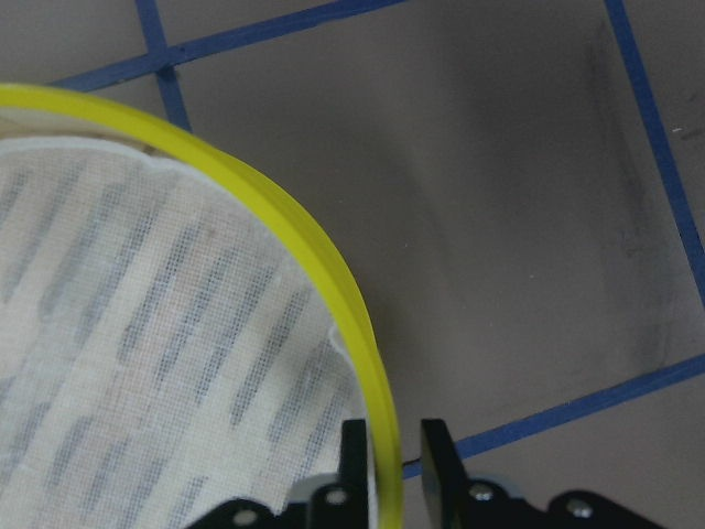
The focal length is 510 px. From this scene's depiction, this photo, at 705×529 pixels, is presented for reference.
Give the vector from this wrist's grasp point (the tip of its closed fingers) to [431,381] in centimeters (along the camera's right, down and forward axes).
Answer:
(2.6, 0.2, 10.3)

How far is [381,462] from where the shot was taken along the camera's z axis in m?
0.142

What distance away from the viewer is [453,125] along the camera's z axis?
0.268m

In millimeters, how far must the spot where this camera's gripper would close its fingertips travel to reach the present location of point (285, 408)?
58

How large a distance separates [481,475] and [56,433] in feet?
0.655

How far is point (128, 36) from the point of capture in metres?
0.258

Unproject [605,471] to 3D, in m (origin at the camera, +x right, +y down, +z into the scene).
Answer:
(0.130, 0.111, 0.267)

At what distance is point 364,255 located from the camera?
262mm

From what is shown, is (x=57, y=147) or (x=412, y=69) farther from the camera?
(x=412, y=69)

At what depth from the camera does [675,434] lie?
0.271 m

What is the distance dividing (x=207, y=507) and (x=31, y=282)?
4.57 inches

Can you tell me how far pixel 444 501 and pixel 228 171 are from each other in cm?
10.9

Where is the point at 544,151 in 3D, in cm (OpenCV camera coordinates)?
(9.9, -5.8, 27.1)

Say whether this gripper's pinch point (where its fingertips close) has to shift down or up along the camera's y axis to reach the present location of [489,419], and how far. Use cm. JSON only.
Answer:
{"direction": "down", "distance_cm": 2.2}

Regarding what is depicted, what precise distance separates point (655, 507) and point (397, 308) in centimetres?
17.5

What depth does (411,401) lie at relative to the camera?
262mm

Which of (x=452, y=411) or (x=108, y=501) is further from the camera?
(x=452, y=411)

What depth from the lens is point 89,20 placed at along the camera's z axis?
0.842 ft

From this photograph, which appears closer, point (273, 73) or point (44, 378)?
point (44, 378)

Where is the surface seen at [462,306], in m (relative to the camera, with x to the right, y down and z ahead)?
(0.054, 0.024, 0.265)

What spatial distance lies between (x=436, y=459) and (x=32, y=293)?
0.176m

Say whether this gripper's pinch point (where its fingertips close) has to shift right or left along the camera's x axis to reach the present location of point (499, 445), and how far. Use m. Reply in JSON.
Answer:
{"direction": "right", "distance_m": 0.062}

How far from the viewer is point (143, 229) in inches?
8.08

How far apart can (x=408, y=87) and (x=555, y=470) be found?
215 millimetres

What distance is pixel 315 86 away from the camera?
264mm
